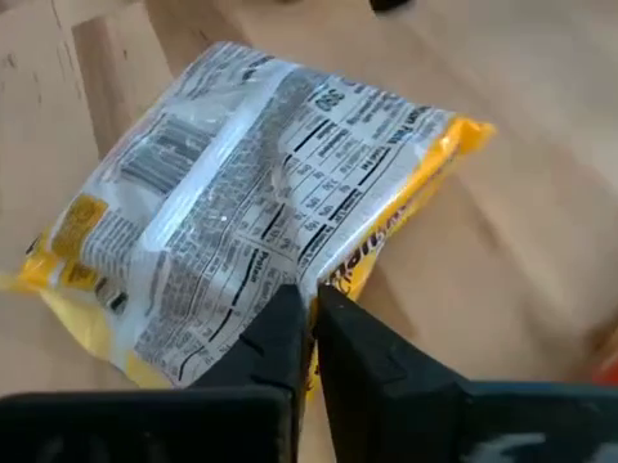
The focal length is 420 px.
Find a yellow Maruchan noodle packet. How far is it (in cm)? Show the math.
Position in the image: (250, 194)
Opposite edges: (116, 364), (351, 82)
Apparent size = sqrt((351 - 116)^2 + (364 - 82)^2) = 367 px
Physical size ≈ 12.0 cm
Distance from the camera = focal length * physical size / apparent size = 420 * 12.0 / 367 = 13.7 cm
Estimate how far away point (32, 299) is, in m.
0.16
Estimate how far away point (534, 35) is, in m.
0.19
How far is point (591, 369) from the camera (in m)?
0.12
